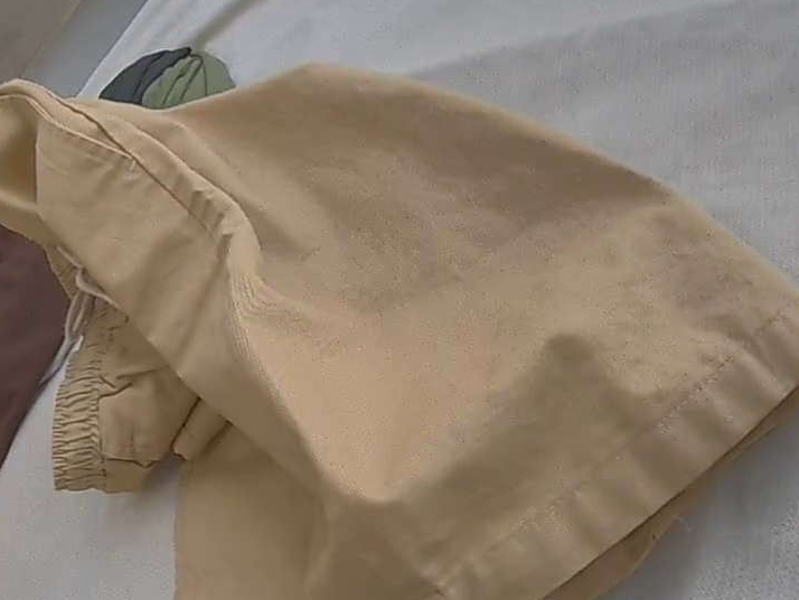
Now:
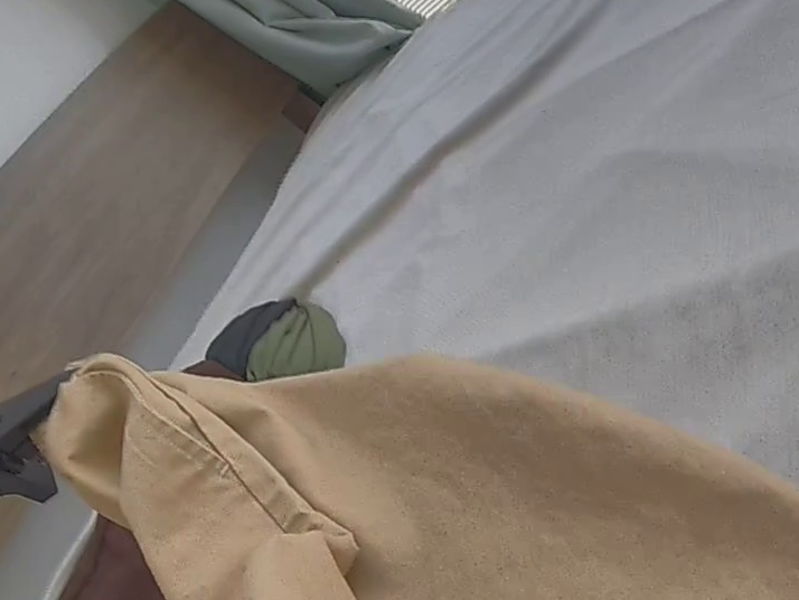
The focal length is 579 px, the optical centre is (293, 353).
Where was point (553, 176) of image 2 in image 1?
out of view
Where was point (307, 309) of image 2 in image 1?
[200, 57]
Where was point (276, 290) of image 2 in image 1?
[172, 41]
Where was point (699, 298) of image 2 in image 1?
[549, 48]
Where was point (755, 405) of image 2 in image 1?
[578, 126]
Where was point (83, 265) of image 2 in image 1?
out of view
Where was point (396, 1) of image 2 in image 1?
out of view
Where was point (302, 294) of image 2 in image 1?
[197, 45]
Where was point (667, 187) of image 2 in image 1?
out of view
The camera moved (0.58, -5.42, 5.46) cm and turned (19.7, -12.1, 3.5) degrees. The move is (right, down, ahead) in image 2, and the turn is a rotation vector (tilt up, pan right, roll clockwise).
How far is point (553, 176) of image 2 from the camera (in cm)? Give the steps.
Same point in image 1: out of view, so can't triangulate
Estimated depth ~ 40.3 cm
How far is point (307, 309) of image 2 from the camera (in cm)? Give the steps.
Same point in image 1: (200, 57)
Lens distortion: too large to triangulate
Estimated depth ~ 60.5 cm
